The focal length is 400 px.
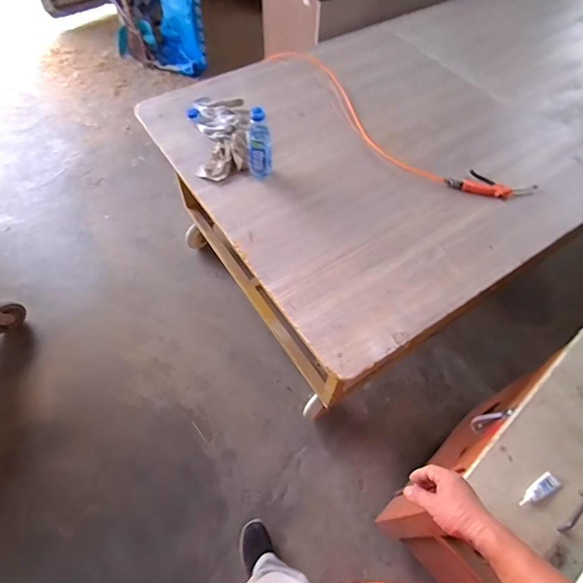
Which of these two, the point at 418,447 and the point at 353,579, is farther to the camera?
the point at 418,447

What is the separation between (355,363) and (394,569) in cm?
89.0

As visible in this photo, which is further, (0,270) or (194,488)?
(0,270)

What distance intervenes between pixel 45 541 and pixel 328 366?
122.2 centimetres

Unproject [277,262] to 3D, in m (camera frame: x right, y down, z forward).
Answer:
(-0.036, -0.076, 1.064)

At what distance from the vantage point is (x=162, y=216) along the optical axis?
215.4 centimetres

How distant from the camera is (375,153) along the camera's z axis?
4.386ft

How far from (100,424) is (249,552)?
0.744 meters

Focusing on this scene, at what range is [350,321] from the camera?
0.981m

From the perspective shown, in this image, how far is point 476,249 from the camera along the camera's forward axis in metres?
1.115

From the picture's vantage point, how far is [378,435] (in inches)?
64.11

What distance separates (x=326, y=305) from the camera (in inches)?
39.57

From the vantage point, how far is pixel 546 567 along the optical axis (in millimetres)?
491

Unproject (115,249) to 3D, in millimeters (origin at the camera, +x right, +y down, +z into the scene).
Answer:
(-872, -206, 1978)

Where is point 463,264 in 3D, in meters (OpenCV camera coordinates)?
(0.476, -0.076, 1.094)

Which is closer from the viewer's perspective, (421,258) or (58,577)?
(421,258)

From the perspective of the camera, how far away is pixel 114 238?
202.5 cm

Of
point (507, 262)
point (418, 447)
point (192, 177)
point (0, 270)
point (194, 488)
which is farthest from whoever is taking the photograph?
point (0, 270)

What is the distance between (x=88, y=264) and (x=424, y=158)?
5.186 feet

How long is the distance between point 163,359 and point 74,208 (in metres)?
1.117

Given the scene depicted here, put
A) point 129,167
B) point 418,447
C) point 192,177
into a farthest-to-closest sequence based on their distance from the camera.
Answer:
1. point 129,167
2. point 418,447
3. point 192,177

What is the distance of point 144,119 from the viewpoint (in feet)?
4.663

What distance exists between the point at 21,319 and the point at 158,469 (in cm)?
93.0
